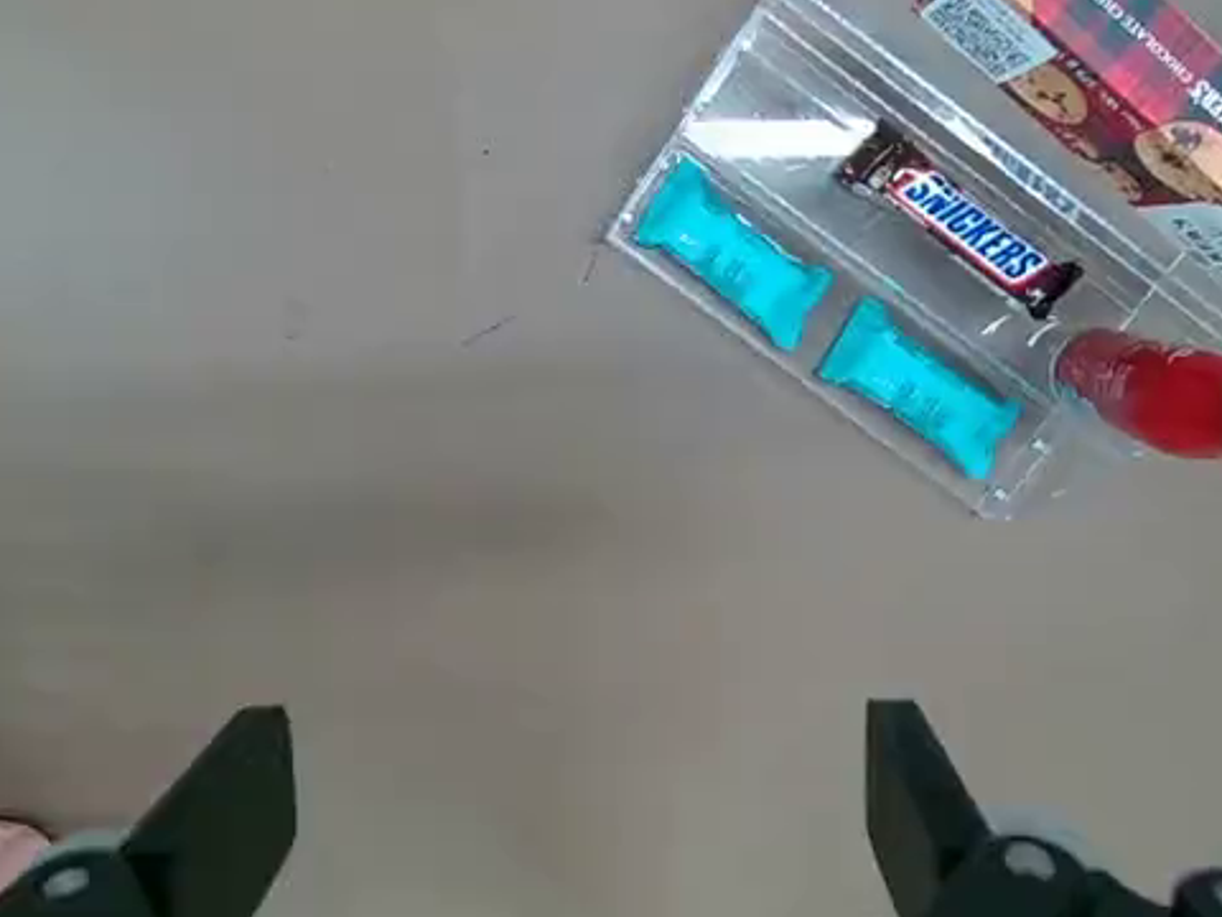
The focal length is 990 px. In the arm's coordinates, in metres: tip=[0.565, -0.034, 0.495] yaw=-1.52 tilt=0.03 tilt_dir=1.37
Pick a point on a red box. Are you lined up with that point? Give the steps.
Red box: pixel (1182, 100)
Going straight down, the gripper lands at: (651, 363)
Gap right in the picture ≈ 0.216 m
Gap up in the picture ≈ 0.128 m
Picture right, in the arm's axes = (cos(yaw), sin(yaw)) = (cos(-1.52), sin(-1.52)) = (0.051, -0.999)
Picture up, in the arm's axes = (-sin(yaw), cos(yaw)) = (0.999, 0.051)
Move = gap right × picture right + gap up × picture up = 0.216 × (0.051, -0.999) + 0.128 × (0.999, 0.051) = (0.139, -0.209) m
Goal = tip + move = (0.565, -0.034) + (0.139, -0.209) = (0.704, -0.243) m
Distance to move = √(0.139² + (-0.209)²) = 0.251 m
Lined up (within 0.02 m)? 0.251 ≥ 0.02, so no
